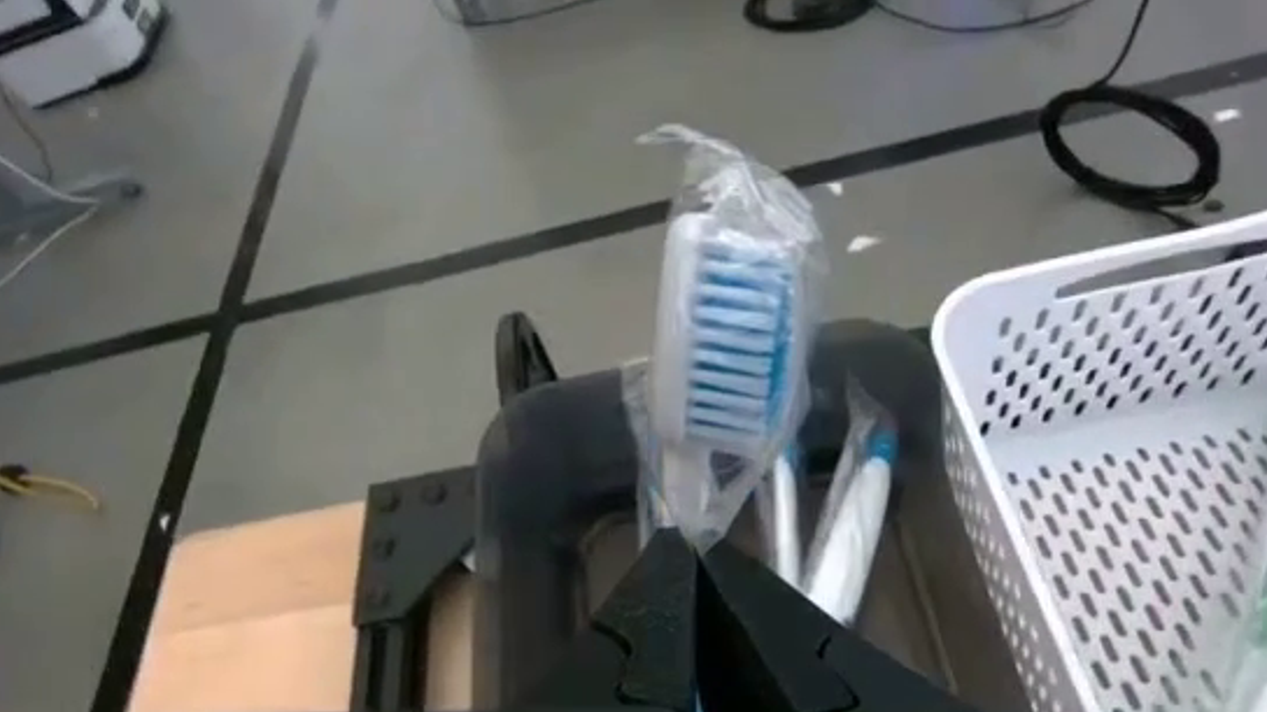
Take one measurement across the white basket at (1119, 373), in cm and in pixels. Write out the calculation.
Actual size ≈ 12.5 cm
Edges: (1130, 244), (1224, 647)
Size in pixels = √((1224 − 1130)² + (647 − 244)²) = 414 px
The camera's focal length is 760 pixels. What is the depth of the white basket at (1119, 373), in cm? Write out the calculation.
Distance = focal length × actual size / size in pixels = 760 × 12.5 / 414 = 22.9 cm
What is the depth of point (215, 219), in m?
2.032
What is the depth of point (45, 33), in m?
2.533
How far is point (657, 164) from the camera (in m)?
1.733
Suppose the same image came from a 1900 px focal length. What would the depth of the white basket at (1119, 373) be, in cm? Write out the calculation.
Distance = focal length × actual size / size in pixels = 1900 × 12.5 / 414 = 57.4 cm
